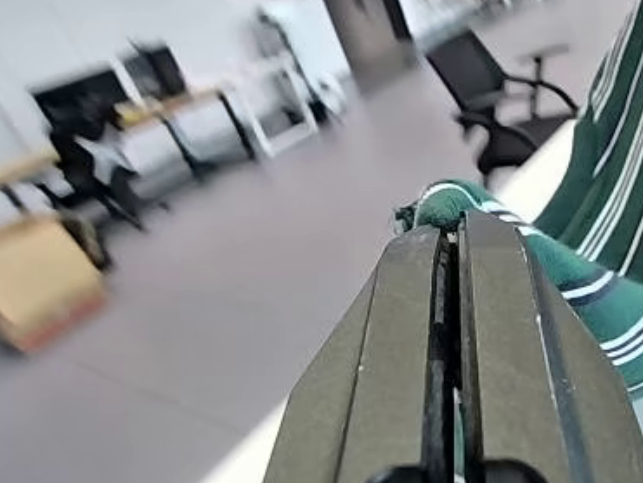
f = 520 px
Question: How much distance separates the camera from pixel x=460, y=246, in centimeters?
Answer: Approximately 8.7 cm.

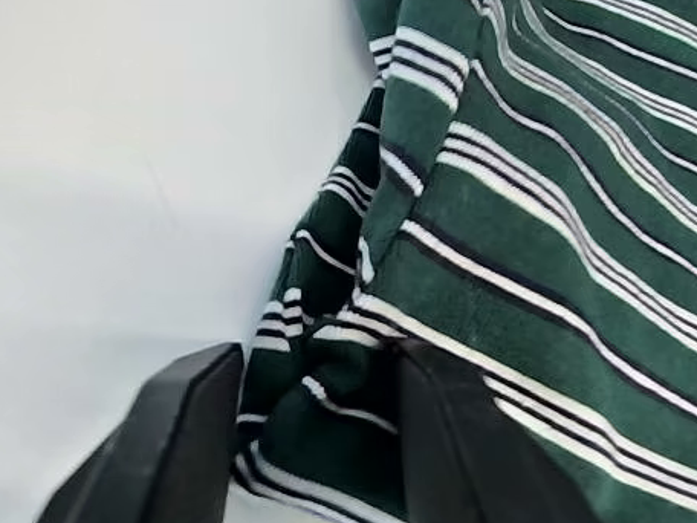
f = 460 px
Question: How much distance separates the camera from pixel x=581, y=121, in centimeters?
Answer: Approximately 14.2 cm.

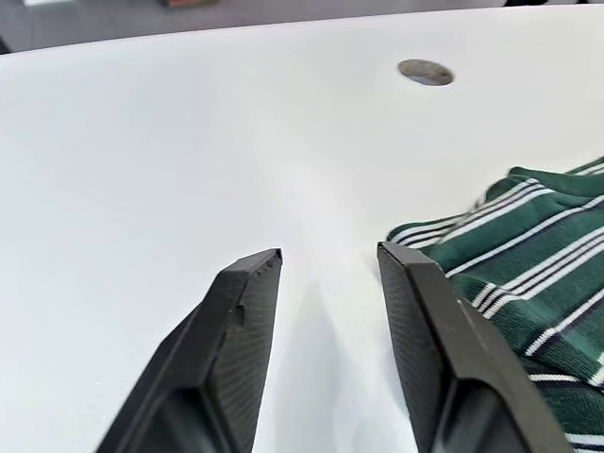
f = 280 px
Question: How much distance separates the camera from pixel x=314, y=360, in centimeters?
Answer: Approximately 13.3 cm.

